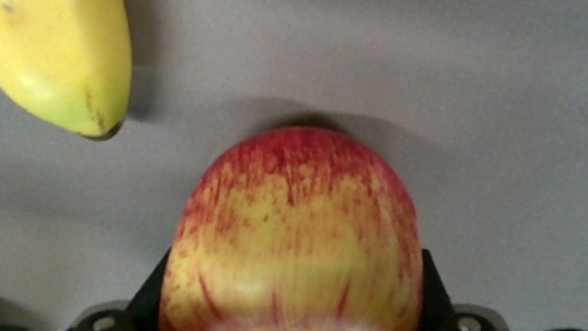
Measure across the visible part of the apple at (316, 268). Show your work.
Real size ~ 5.9 cm
Endpoints: (166, 268), (421, 268)
Apparent size = 421 - 166 = 255 px
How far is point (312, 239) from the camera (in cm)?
11.1
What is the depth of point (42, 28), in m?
0.119
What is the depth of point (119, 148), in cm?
16.8
